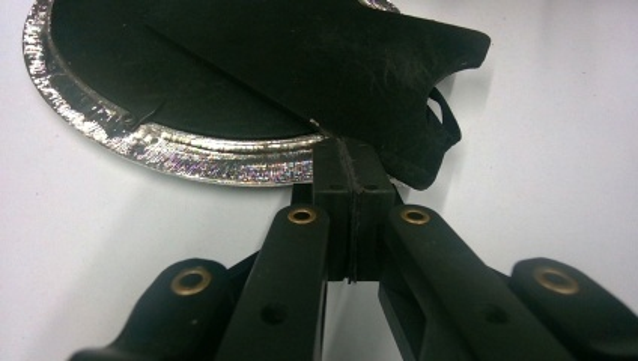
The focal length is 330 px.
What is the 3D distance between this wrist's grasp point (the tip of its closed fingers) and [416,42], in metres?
0.050

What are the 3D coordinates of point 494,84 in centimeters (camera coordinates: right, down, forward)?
(7.2, -3.9, 13.4)

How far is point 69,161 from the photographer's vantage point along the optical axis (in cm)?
11.7

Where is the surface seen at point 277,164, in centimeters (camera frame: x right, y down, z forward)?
(-1.3, -0.5, 10.0)

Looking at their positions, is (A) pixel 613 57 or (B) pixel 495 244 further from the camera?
(A) pixel 613 57

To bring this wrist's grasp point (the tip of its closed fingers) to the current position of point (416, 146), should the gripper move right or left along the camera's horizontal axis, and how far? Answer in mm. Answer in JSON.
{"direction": "right", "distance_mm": 23}

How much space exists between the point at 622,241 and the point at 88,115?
0.187 meters

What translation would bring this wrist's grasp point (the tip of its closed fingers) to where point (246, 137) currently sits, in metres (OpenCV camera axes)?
(-0.029, -0.010, 0.001)

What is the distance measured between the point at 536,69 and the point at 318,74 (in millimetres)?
98

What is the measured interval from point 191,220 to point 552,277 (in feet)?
0.321

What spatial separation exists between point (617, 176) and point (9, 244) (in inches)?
8.13

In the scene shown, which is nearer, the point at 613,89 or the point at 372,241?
the point at 372,241

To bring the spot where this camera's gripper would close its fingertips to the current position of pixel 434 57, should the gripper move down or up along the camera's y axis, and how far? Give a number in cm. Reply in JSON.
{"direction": "up", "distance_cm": 3.5}

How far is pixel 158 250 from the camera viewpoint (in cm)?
10.3

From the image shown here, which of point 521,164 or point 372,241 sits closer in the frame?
point 372,241

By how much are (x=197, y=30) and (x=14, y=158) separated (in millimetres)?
82

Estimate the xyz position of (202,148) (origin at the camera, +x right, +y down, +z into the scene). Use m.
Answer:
(-0.039, -0.011, 0.110)

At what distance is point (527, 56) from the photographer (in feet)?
0.461

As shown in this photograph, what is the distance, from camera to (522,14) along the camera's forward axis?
0.153 metres

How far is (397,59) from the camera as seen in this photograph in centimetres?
10.5

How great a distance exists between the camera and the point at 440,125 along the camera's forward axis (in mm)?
99

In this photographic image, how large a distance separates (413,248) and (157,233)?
3.25 inches

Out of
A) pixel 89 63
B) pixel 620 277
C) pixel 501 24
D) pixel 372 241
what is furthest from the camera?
pixel 501 24

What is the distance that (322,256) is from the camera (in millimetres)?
62

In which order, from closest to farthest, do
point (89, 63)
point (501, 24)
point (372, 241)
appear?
1. point (372, 241)
2. point (89, 63)
3. point (501, 24)

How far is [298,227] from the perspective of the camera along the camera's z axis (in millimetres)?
70

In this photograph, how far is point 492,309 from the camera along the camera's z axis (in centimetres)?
5.1
